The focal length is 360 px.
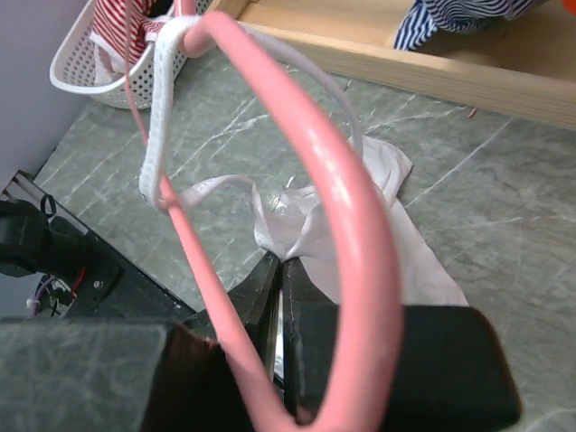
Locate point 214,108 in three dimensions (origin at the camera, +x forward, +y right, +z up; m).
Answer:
(0.565, -0.117, 0.171)

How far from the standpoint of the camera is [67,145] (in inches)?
27.06

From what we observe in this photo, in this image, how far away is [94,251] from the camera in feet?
1.782

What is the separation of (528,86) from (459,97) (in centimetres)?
7.5

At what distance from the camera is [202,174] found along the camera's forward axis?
52.7 centimetres

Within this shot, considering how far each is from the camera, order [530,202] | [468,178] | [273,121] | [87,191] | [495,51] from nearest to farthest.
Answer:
[530,202], [468,178], [495,51], [273,121], [87,191]

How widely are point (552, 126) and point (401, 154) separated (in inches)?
6.17

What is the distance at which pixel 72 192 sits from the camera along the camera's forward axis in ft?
2.067

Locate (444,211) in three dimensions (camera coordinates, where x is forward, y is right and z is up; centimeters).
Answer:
(37.7, 16.8, 0.4)

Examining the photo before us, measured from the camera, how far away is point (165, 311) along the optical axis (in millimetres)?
465

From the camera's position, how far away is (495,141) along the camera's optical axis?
0.382 m

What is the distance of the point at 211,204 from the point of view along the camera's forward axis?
19.74 inches

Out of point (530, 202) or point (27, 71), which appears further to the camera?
point (27, 71)

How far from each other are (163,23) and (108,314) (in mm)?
425

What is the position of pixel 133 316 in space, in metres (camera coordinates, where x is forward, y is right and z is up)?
(0.480, -0.208, -0.136)

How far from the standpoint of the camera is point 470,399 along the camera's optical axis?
29 millimetres

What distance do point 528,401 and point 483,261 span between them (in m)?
0.125

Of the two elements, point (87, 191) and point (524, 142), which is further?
point (87, 191)

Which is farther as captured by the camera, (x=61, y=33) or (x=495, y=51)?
(x=61, y=33)

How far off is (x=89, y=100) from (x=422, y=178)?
27.76 inches

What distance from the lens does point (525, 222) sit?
34.4 cm

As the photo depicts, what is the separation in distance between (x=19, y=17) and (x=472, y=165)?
77.1cm

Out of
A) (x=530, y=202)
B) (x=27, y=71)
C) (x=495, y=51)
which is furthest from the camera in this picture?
(x=27, y=71)
